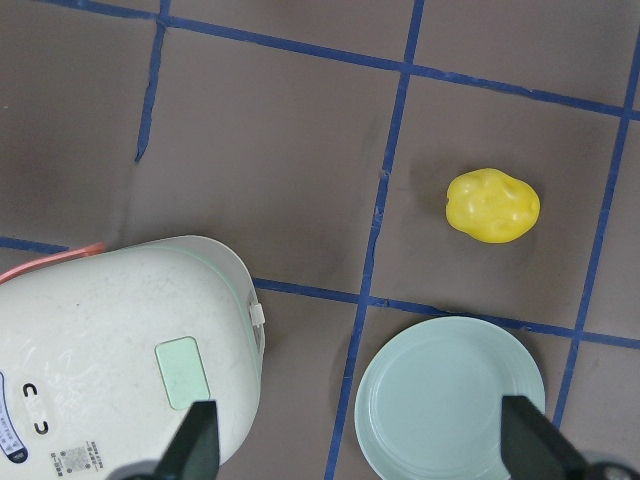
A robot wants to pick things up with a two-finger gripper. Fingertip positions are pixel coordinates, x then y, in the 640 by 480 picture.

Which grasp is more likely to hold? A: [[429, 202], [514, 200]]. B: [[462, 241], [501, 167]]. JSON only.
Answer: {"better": "B", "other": "finger_hits_object"}

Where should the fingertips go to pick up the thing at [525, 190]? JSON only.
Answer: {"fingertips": [[468, 247], [503, 165]]}

